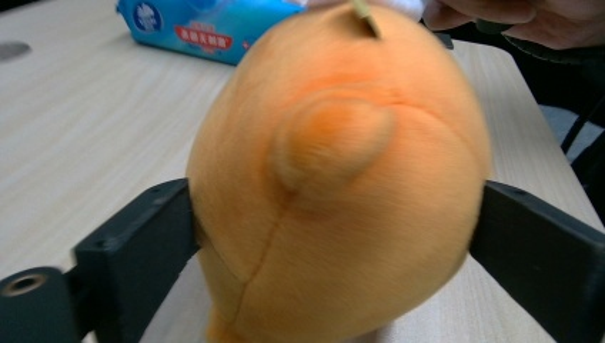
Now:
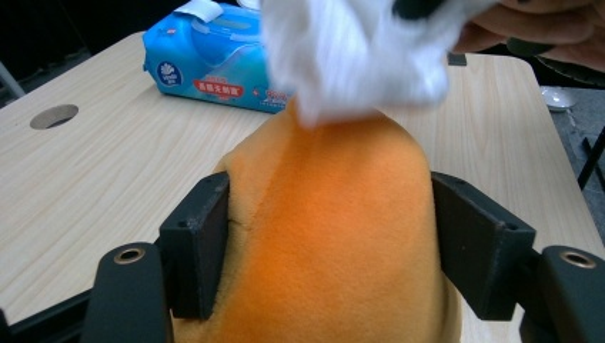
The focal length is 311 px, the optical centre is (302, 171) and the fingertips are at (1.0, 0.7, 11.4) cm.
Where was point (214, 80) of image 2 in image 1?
[200, 28]
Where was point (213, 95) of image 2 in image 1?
[197, 45]
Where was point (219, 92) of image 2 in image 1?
[204, 42]
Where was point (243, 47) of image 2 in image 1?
out of view
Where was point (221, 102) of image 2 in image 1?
[205, 55]
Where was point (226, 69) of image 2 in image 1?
[215, 15]
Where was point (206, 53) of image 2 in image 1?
out of view
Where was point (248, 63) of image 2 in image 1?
[242, 10]
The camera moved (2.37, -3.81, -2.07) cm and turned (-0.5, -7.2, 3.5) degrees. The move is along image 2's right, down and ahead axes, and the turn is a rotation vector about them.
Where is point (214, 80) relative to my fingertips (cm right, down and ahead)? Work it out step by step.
Match in image 1: (200, 28)
Lens distortion: small
Without the rotation = (200, 28) rotated by (0.5, 7.2, -3.5) degrees = (233, 35)
Disparity in y = 35 - 80 = -45 px
Pixels from centre = 35 - 171 = -136 px
Depth = (focal length × move down - pixels from centre × move ahead) / disparity = (311 × (-3.81) - (-136) × (-2.07)) / (-45) = (-1184.91 - 281.52) / (-45) = -1466.43 / (-45) = 32.6 cm
Right of the camera = (x - centre x) × depth / focal length = (214 - 302) × 32.6 / 311 = -9.2 cm
Down from the camera = (y - centre y) × depth / focal length = (80 - 171) × 32.6 / 311 = -9.5 cm
From the fingertips = (right, down, depth) - fingertips = (-9.2, -9.5, 32.6) - (1.0, 0.7, 11.4) = (-10.2, -10.2, 21.2) cm
Between the fingers? no
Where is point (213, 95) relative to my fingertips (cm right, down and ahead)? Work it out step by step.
Match in image 1: (197, 45)
Lens distortion: small
Without the rotation = (197, 45) rotated by (0.5, 7.2, -3.5) degrees = (231, 52)
Disparity in y = 52 - 95 = -43 px
Pixels from centre = 52 - 171 = -119 px
Depth = (focal length × move down - pixels from centre × move ahead) / disparity = (311 × (-3.81) - (-119) × (-2.07)) / (-43) = (-1184.91 - 246.33) / (-43) = -1431.24 / (-43) = 33.3 cm
Right of the camera ≈ -9.6 cm
Down from the camera ≈ -8.3 cm
From the fingertips = (right, down, depth) - fingertips = (-9.6, -8.3, 33.3) - (1.0, 0.7, 11.4) = (-10.6, -9.0, 21.9) cm
Between the fingers? no
